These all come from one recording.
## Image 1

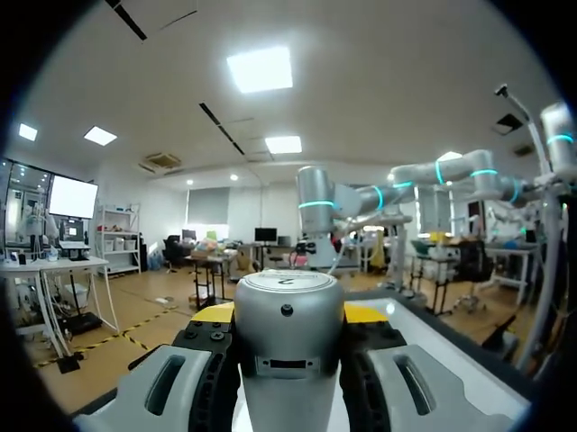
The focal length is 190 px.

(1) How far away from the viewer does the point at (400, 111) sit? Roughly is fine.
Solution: Around 2.0 m.
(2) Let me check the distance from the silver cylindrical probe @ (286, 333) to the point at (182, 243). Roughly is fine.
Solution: Around 5.7 m.
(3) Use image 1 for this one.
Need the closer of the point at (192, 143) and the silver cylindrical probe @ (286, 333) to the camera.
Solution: The silver cylindrical probe @ (286, 333).
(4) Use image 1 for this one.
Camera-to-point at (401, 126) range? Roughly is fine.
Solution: Around 2.4 m.
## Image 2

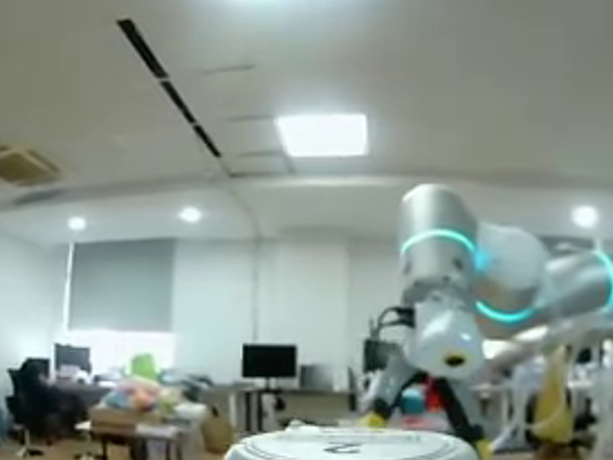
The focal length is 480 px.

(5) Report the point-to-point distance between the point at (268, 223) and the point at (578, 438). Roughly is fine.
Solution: Around 3.7 m.
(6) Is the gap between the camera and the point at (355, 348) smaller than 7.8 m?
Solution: Yes.
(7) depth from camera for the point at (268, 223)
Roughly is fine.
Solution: Around 5.0 m.
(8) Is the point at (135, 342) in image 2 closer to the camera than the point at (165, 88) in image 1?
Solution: No.
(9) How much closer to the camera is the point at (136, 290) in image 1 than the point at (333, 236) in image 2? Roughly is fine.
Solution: 2.7 m.
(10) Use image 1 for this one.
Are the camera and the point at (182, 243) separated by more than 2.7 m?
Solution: Yes.
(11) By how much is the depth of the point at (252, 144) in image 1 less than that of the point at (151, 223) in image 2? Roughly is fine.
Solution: 1.7 m.
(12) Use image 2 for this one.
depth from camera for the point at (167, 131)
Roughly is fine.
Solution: Around 3.3 m.
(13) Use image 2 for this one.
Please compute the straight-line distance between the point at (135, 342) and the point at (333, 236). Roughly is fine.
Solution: Around 2.4 m.
